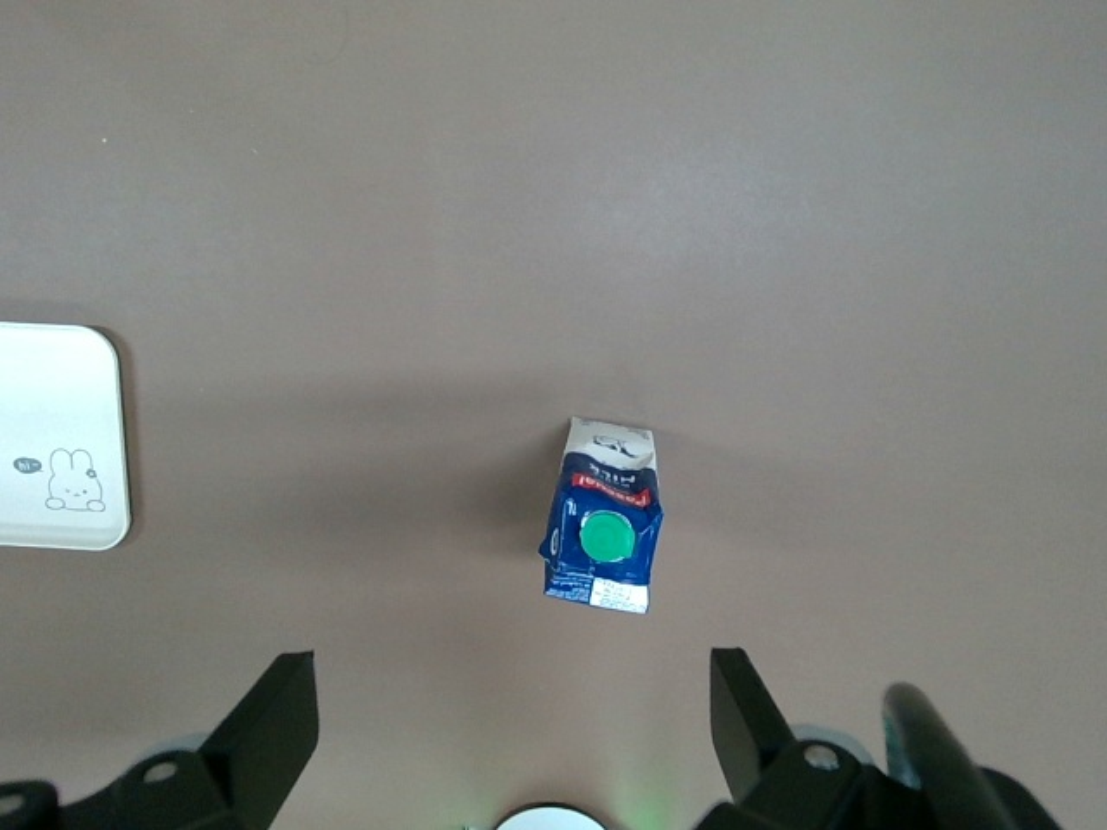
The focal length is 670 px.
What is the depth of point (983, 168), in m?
0.561
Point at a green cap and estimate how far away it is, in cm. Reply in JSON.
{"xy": [609, 536], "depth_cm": 42.7}
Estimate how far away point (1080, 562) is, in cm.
62.4
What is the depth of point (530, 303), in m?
0.600
